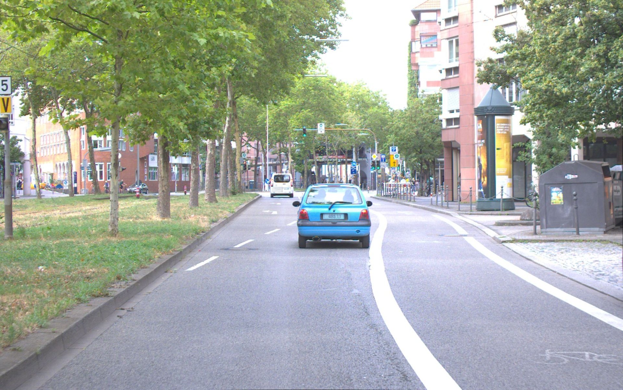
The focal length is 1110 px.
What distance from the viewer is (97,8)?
2087 cm

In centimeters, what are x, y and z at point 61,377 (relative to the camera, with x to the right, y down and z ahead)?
(-188, 140, 844)

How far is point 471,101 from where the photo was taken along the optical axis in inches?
2335

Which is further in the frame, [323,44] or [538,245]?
[323,44]

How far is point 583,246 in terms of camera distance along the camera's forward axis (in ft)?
79.3

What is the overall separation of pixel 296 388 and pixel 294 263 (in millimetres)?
11890

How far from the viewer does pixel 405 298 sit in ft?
46.8

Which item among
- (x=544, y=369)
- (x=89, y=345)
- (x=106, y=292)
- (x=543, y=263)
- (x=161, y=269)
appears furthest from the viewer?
(x=543, y=263)

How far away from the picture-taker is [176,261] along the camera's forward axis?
18.3 m

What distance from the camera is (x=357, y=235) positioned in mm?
23117

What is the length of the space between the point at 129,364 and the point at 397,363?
7.21 ft

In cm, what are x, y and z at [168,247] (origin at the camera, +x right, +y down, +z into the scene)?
(-250, 100, 1972)

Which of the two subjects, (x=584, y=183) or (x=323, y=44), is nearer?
(x=584, y=183)

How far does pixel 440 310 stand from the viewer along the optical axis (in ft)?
42.3

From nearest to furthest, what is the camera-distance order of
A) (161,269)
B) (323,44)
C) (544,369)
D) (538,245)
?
(544,369) → (161,269) → (538,245) → (323,44)

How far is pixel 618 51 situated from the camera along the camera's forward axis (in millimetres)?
25474

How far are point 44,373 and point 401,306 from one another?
568 centimetres

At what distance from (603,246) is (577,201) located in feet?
11.0

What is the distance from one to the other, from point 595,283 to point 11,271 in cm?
827

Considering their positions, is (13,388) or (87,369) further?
(87,369)

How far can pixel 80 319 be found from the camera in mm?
10746

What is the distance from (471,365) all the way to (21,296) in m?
5.11

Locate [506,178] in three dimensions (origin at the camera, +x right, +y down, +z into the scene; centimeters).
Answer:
(823, -53, 4646)
